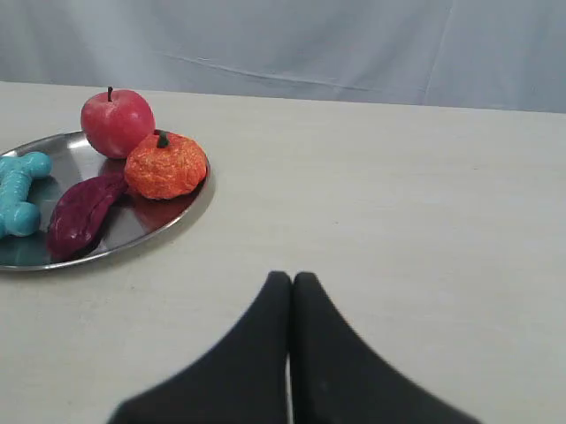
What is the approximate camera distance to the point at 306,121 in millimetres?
605

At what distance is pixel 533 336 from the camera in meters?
0.311

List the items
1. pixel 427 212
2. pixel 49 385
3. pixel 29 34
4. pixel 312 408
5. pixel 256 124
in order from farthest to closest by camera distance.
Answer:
pixel 29 34, pixel 256 124, pixel 427 212, pixel 49 385, pixel 312 408

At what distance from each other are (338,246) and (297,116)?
0.280m

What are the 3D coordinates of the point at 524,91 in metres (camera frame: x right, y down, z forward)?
(0.533, -0.226, 0.966)

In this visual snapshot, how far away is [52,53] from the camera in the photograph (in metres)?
0.989

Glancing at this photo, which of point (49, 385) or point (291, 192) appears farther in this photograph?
point (291, 192)

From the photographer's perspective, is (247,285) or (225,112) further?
(225,112)

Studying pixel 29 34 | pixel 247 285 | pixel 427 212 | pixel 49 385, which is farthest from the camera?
pixel 29 34

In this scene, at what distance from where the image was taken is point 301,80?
1.020 meters

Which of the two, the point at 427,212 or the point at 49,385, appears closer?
the point at 49,385

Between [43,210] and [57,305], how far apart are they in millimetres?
136

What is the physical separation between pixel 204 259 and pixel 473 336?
220 mm

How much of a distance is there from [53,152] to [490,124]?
559 millimetres

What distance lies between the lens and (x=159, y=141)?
0.442m

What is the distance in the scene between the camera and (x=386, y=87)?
100.8 cm

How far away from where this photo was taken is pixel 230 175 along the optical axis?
49.4 cm

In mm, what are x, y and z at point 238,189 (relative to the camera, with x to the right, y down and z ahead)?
(-47, -5, 470)

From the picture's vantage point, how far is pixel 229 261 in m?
0.380

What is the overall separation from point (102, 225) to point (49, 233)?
0.047 metres

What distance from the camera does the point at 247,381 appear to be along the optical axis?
65mm

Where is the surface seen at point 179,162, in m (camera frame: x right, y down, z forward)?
(-0.102, -0.031, 0.437)

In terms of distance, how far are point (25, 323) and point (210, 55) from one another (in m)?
0.787
